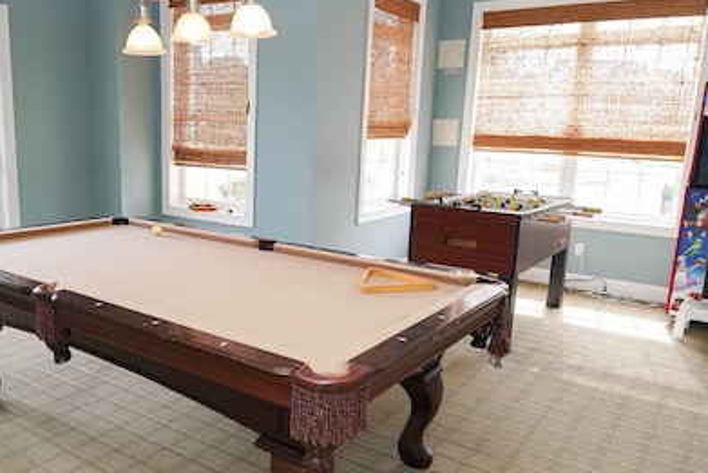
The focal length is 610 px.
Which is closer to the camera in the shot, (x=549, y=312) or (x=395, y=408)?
(x=395, y=408)

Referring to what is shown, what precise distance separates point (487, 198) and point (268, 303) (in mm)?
2628

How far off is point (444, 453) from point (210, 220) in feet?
8.84

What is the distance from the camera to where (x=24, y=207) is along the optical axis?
13.7 feet

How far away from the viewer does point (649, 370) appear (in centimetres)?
354

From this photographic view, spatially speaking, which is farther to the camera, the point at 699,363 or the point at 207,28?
the point at 699,363

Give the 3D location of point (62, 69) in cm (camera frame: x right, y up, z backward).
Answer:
(-217, 124, -432)

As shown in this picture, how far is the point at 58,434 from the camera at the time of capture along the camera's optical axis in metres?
2.40

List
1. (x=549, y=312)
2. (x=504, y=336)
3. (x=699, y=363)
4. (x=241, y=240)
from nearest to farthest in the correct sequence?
1. (x=504, y=336)
2. (x=241, y=240)
3. (x=699, y=363)
4. (x=549, y=312)

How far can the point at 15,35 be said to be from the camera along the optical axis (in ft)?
13.0

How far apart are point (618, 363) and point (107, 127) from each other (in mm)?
3796

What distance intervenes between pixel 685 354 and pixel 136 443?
126 inches

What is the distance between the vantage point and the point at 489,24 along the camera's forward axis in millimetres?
5231

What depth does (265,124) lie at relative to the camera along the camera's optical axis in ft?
13.6

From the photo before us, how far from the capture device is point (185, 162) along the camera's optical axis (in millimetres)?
4597

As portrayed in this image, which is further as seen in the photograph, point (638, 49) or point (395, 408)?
point (638, 49)

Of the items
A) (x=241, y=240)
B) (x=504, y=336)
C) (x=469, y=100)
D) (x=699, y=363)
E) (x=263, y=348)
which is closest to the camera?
(x=263, y=348)

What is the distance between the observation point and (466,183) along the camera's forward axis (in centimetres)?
551

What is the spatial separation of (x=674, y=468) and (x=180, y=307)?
205 centimetres

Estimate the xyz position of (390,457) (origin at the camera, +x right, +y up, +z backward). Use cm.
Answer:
(14, -89, -244)

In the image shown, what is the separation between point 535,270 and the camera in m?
5.38

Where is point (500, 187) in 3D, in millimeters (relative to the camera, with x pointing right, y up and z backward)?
(1254, 421, -5458)

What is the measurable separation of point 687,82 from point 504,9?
57.5 inches
